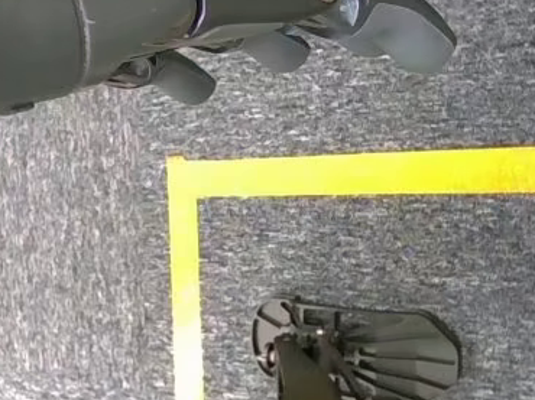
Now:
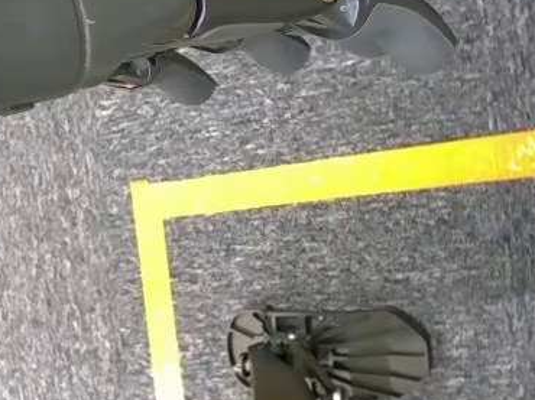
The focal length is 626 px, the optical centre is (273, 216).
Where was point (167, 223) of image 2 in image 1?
[200, 202]
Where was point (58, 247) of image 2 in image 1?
[88, 215]
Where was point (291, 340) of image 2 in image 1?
[319, 335]
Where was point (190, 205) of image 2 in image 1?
[225, 187]
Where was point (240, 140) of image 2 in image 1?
[284, 125]
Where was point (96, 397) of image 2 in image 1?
[114, 368]
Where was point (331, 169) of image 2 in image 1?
[375, 164]
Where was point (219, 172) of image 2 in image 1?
[258, 155]
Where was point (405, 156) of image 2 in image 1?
[454, 158]
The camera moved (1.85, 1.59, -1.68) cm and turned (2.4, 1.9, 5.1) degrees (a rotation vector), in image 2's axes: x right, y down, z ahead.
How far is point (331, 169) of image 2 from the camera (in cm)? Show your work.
Match in image 1: (375, 164)
Lens distortion: small
Corrected for the turn = (375, 164) rotated by (-2.4, -1.9, -5.1) degrees = (350, 183)
Disparity in x = 350 - 331 = 19 px
Pixels from centre = 350 - 273 = 77 px
Depth = (focal length · move right - pixels from centre · move ahead) / disparity = (626 · 1.85 - 77 · (-1.68)) / 19 = (1158.1 - (-129.36)) / 19 = 1287.46 / 19 = 67.8 cm
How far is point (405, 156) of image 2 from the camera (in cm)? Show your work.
Match in image 1: (454, 158)
Lens distortion: small
Corrected for the turn = (454, 158) rotated by (-2.4, -1.9, -5.1) degrees = (427, 170)
Disparity in x = 427 - 405 = 22 px
Pixels from centre = 427 - 273 = 154 px
Depth = (focal length · move right - pixels from centre · move ahead) / disparity = (626 · 1.85 - 154 · (-1.68)) / 22 = (1158.1 - (-258.72)) / 22 = 1416.82 / 22 = 64.4 cm
